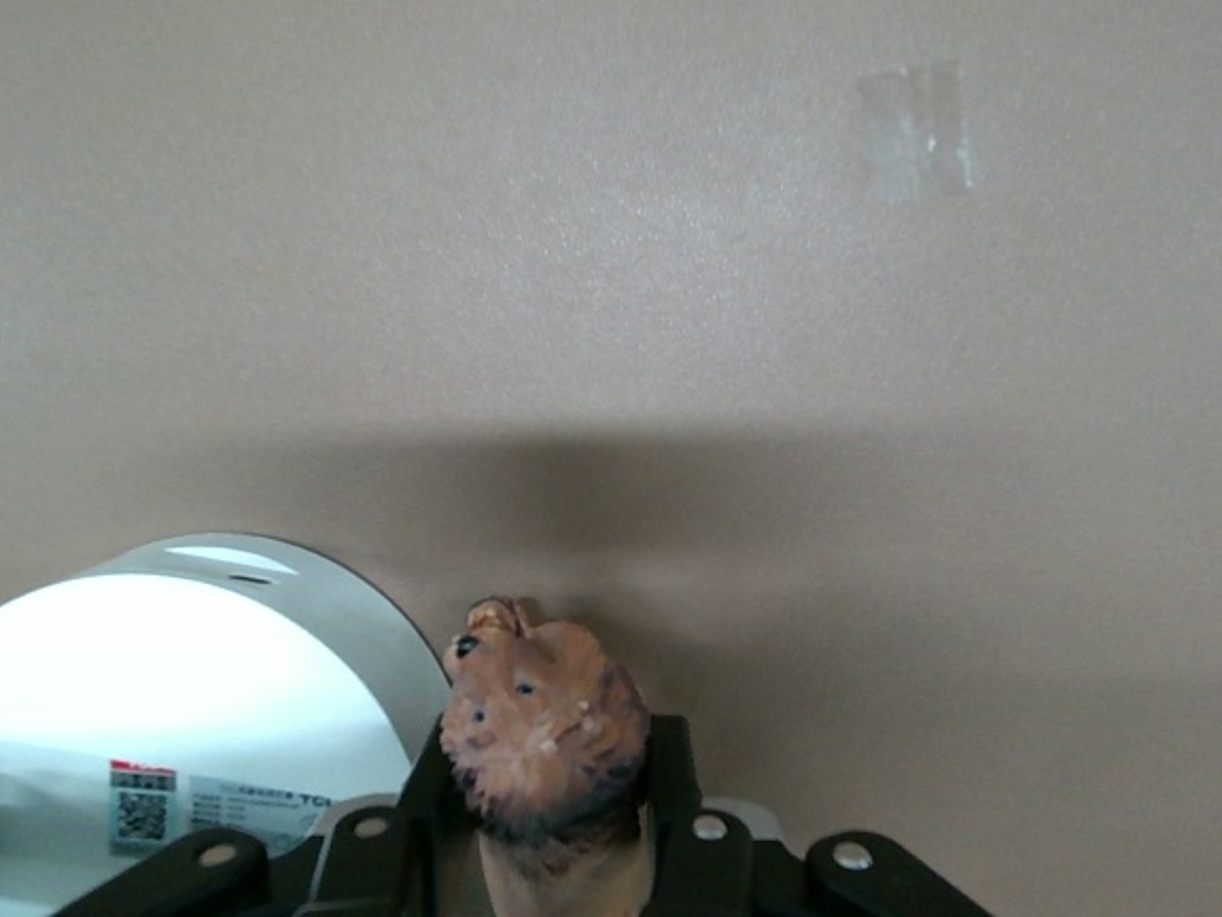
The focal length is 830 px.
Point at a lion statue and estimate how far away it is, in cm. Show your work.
Location: (544, 737)
Edges: (453, 778), (642, 772)
Span in pixels = sqrt((642 - 453)**2 + (778 - 772)**2) = 189 px
Physical span ~ 3.1 cm
Distance = focal length * physical span / span in pixels = 830 * 3.1 / 189 = 13.6 cm
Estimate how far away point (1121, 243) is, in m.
0.19
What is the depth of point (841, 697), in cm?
20.0
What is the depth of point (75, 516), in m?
0.20
